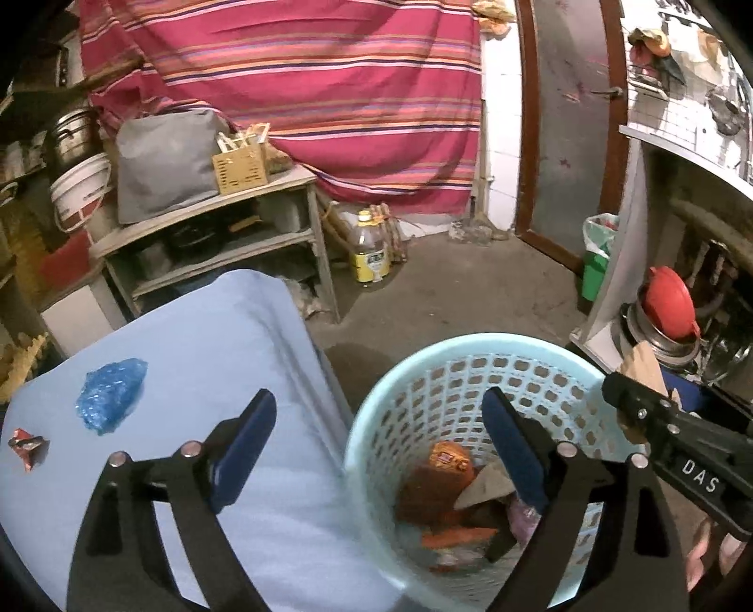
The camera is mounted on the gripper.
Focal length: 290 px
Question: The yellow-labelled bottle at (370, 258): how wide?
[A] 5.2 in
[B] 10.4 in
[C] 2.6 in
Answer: [A] 5.2 in

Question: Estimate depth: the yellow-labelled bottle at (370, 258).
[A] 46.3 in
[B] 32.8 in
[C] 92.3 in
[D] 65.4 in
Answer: [A] 46.3 in

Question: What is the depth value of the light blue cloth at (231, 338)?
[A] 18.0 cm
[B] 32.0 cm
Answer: [B] 32.0 cm

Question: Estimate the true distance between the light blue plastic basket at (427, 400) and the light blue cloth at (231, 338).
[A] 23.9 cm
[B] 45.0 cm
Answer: [A] 23.9 cm

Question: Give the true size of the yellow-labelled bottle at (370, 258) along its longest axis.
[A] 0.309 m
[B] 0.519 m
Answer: [A] 0.309 m

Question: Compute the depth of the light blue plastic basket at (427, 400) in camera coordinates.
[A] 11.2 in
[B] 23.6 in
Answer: [A] 11.2 in

